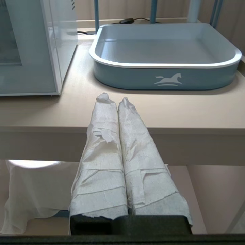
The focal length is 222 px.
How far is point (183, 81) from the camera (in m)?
0.475
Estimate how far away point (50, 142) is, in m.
0.434
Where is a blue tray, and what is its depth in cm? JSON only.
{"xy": [165, 73], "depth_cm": 46.5}
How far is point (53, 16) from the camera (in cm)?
42.3
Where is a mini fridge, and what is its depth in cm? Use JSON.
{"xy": [56, 37], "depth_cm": 44.2}
